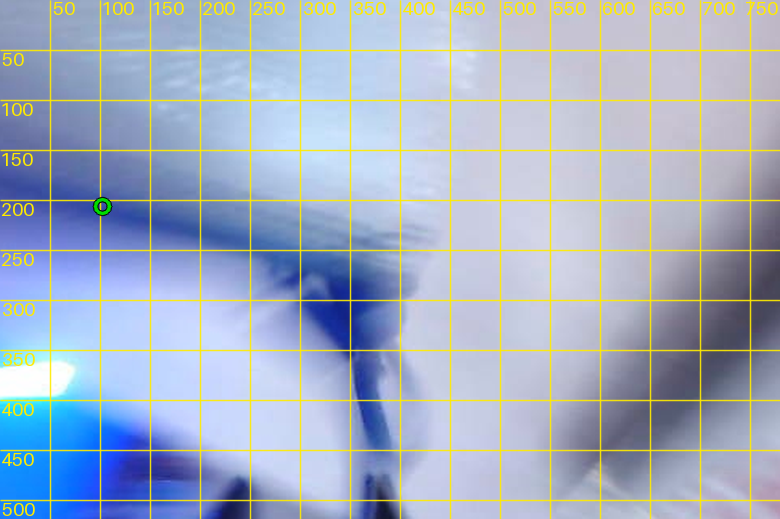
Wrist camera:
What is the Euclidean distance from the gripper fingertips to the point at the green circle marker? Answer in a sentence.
I estimate 12 centimeters.

